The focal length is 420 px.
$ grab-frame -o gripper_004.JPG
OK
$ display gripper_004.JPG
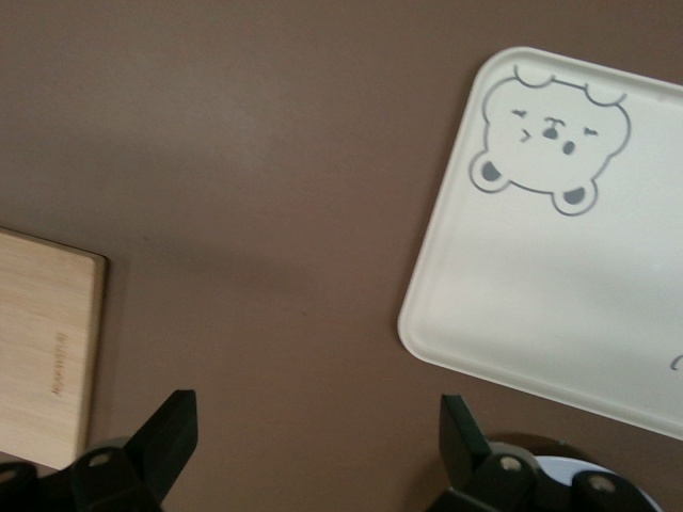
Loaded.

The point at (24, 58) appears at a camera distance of 38 centimetres.
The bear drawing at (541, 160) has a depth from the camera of 33 centimetres.
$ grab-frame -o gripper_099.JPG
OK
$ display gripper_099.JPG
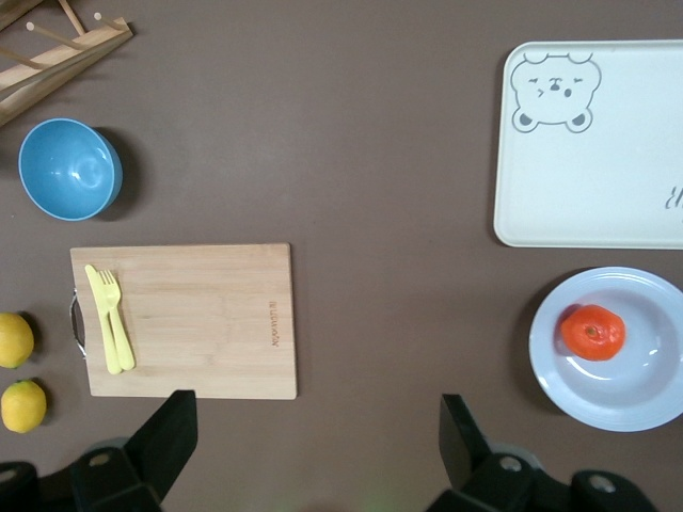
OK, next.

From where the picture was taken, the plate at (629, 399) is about 60 centimetres away.
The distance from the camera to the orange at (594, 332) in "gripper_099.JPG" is 56 centimetres.
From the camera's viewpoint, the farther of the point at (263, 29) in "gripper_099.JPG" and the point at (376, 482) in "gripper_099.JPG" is the point at (376, 482) in "gripper_099.JPG".
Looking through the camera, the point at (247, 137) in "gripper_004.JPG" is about 36 centimetres away.
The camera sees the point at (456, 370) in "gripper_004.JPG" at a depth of 38 centimetres.
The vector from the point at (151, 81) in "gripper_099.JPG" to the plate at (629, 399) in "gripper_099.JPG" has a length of 82 centimetres.
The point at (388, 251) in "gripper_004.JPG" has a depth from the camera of 37 centimetres.
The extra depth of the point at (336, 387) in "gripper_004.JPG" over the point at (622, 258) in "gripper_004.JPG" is 6 centimetres.
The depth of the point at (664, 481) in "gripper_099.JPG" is 63 centimetres.
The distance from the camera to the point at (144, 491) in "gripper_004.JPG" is 9 centimetres.
